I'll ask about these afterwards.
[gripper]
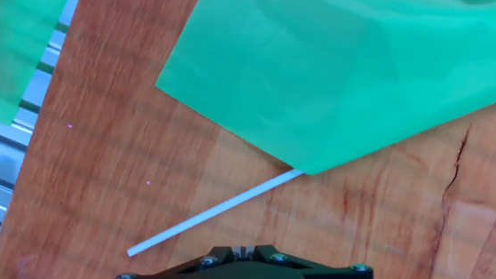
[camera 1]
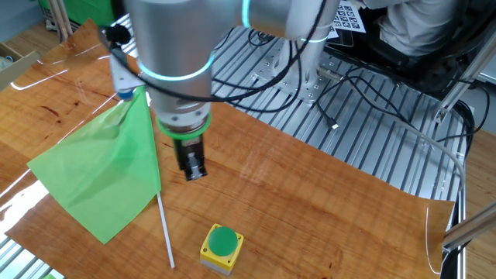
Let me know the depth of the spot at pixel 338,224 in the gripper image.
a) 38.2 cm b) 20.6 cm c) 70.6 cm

a

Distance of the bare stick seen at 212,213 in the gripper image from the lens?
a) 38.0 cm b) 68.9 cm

a

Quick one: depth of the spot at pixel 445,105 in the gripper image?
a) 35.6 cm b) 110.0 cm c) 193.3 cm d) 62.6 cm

a

